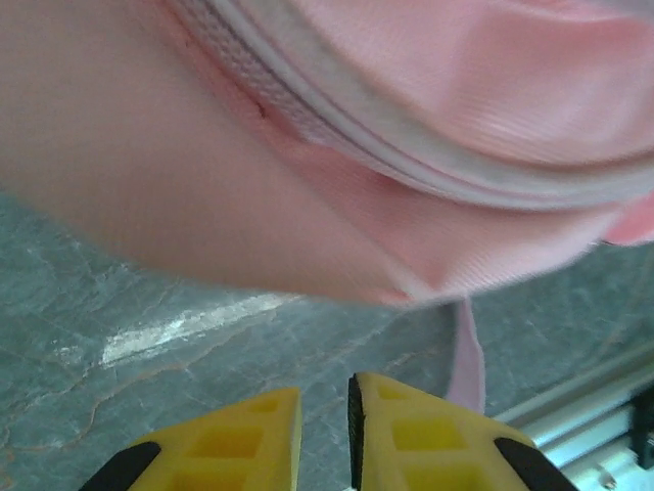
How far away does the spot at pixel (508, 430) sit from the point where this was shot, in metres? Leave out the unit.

0.066

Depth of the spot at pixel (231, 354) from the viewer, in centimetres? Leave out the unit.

17.5

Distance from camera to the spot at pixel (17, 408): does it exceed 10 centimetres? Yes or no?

Yes.

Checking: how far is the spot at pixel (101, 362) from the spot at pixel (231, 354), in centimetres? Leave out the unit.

5.1

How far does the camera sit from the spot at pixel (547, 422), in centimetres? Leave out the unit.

26.7

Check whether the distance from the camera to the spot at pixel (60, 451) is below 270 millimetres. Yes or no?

Yes.

